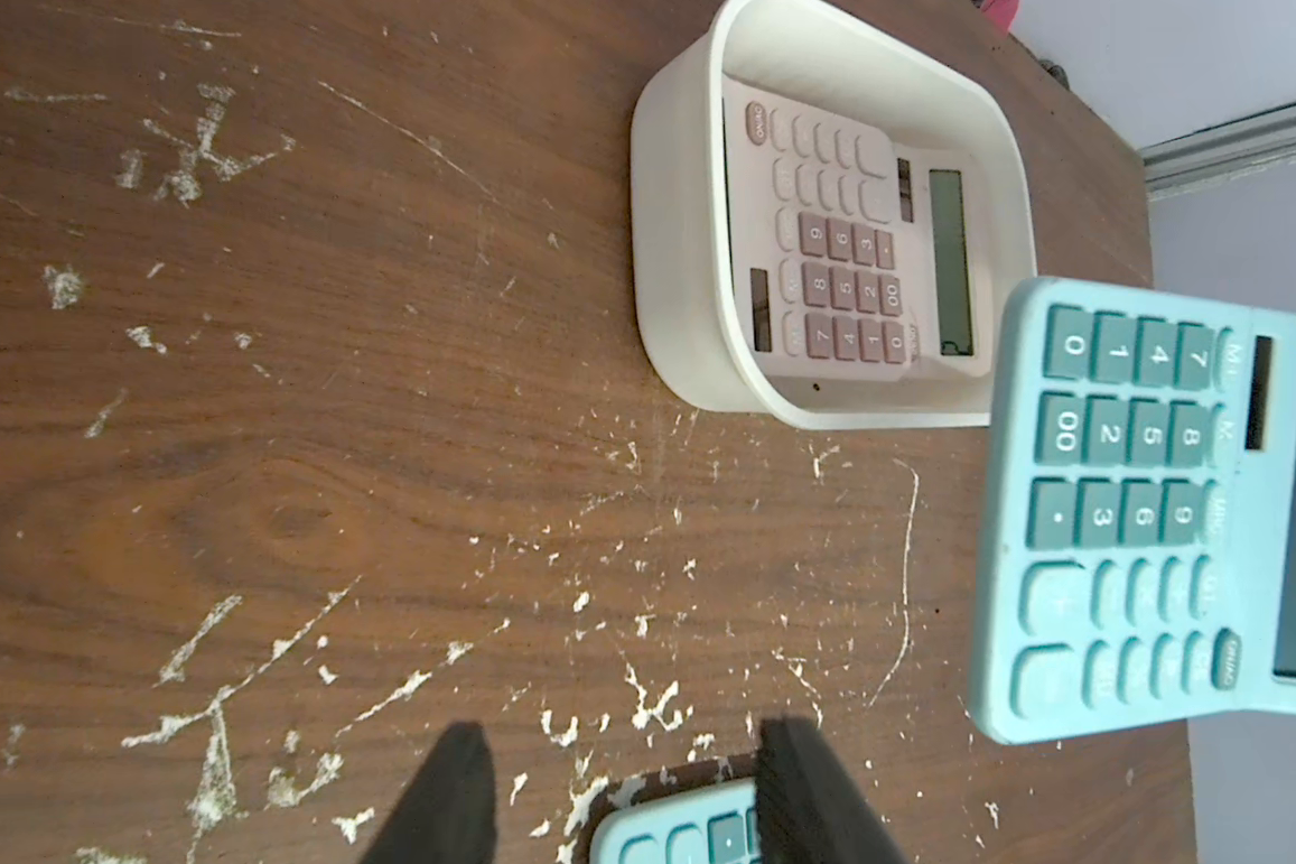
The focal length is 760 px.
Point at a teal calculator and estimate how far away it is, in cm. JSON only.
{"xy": [1172, 595], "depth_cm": 21.7}
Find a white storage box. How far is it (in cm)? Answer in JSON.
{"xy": [783, 44], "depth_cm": 32.2}
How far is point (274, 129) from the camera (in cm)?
23.4
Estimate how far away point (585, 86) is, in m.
0.313
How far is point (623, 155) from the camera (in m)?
0.322
